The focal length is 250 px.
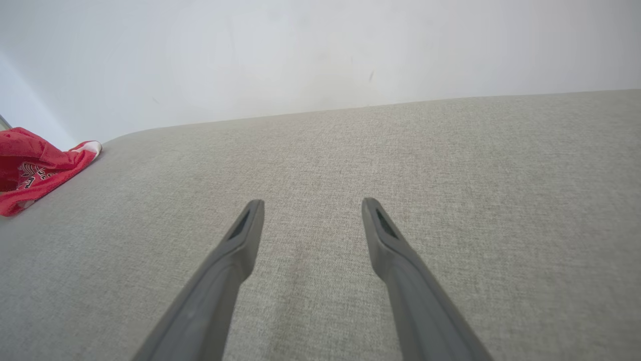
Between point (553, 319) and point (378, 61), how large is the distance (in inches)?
17.63

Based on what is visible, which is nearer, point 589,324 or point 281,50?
point 589,324

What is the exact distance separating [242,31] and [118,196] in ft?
1.294

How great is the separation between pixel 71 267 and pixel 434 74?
0.530 metres

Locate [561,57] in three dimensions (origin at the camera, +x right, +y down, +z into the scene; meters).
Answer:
(0.363, -0.214, 0.350)

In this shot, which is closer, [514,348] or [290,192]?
[514,348]

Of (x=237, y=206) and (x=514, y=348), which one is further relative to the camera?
(x=237, y=206)

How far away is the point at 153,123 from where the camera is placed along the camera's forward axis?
0.693 metres

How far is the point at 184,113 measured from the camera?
0.639 meters

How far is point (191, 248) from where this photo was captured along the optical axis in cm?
16.6

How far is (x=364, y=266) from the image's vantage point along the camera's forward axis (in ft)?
0.422

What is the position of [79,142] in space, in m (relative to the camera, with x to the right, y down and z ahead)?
(-0.897, -0.212, 0.877)

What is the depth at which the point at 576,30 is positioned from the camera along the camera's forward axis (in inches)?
12.85

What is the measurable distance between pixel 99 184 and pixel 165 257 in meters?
0.205

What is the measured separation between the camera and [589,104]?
209 mm

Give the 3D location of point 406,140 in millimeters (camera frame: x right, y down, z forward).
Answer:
(74, -51, 213)

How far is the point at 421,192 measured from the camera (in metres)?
0.159

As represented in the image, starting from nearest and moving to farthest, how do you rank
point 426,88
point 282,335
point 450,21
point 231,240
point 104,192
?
point 231,240, point 282,335, point 104,192, point 450,21, point 426,88

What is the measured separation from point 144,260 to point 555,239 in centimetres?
24.5

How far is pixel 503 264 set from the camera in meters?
0.113

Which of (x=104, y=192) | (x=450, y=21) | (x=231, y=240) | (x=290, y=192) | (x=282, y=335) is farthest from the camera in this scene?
(x=450, y=21)

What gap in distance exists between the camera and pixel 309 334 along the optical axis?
111 millimetres

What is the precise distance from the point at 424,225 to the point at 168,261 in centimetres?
16.5
